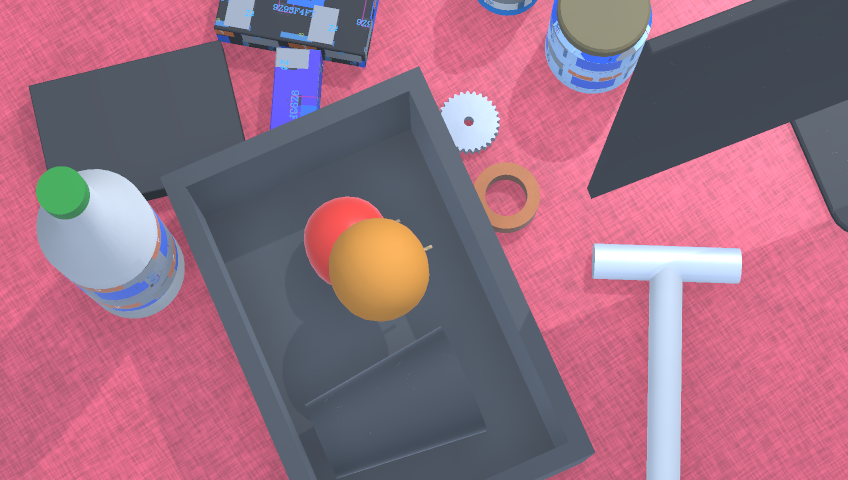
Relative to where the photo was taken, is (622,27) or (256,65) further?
(256,65)

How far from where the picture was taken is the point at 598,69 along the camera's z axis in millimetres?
1418

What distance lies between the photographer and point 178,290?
4.806 feet

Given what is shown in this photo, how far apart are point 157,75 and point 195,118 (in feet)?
0.147

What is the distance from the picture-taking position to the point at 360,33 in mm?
1464

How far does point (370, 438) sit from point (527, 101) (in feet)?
0.984

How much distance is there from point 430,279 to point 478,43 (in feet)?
0.624

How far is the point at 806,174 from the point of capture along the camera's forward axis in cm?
148.2

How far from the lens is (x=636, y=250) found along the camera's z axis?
56.99 inches

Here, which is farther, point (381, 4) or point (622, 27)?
point (381, 4)

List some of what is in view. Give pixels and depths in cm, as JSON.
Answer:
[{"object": "box", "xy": [140, 116], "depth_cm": 146.3}]

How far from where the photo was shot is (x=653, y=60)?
0.977m

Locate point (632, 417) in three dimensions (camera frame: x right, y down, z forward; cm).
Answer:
(15.7, 13.3, 145.0)

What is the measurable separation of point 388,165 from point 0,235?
0.302 metres

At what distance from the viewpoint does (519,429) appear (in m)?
1.446

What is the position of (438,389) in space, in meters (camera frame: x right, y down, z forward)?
(0.010, 0.106, 1.370)

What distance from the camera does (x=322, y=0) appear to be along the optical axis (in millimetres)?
1469
